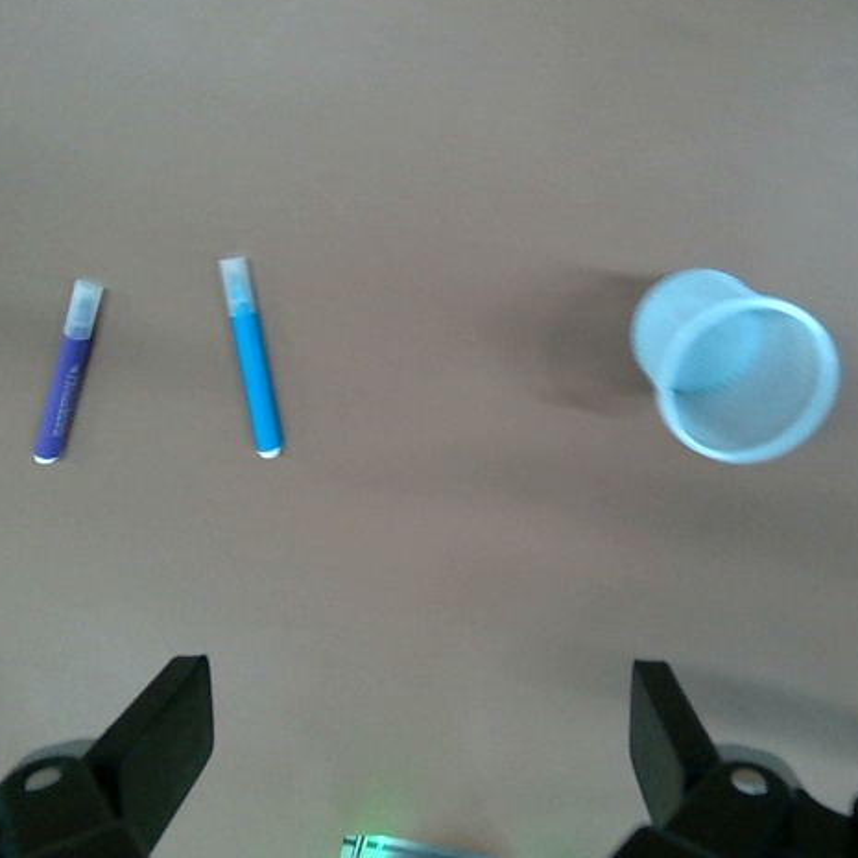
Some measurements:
Q: Hooking the pale blue cup and towing it leftward across the picture would take it which way, away from the centre or toward the centre?
A: toward the centre
Q: To keep the pale blue cup from colliding with the dark purple marker @ [85, 299], which sideways direction in the image should it not be moved, left or right?
A: left
Q: Putting the blue marker @ [237, 281] into the spot the dark purple marker @ [85, 299] currently occupies means moving it which way in the image, right or left?
A: left
Q: Moving the blue marker @ [237, 281] away from the photo's centre by pushing: which side is the pusher on, left or right?
A: right
